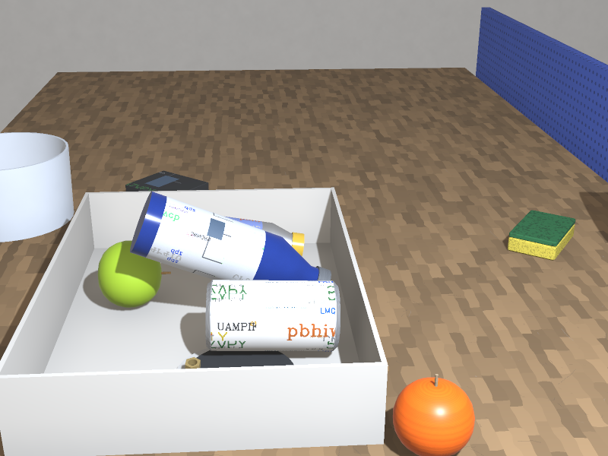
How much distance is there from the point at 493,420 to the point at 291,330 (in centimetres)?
19.1

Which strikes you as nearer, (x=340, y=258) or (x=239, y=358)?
(x=239, y=358)

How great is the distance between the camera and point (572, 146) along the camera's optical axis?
145.0 centimetres

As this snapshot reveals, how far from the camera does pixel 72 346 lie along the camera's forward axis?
78.9 centimetres

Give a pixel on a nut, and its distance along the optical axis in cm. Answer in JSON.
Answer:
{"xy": [192, 362], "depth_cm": 74.0}

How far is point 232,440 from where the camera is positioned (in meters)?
0.647

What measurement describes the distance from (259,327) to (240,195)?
0.289 metres

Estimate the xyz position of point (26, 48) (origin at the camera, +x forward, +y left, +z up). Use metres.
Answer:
(3.521, 1.202, 0.778)

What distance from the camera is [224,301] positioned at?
73.2 centimetres

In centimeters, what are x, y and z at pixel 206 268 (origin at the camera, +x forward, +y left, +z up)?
(77.8, 9.3, -3.9)

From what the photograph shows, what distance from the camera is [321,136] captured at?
1461 millimetres

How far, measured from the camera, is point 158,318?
0.840 meters

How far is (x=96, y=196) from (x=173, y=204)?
0.241 m

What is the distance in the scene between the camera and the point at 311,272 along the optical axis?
2.682 feet

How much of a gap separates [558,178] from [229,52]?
8.521 feet

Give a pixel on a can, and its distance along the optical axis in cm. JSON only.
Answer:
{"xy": [272, 315], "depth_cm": 73.2}

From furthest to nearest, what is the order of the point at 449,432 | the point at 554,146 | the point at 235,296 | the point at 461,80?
the point at 461,80
the point at 554,146
the point at 235,296
the point at 449,432

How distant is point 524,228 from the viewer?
1.010 m

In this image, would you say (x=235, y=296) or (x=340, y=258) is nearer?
(x=235, y=296)
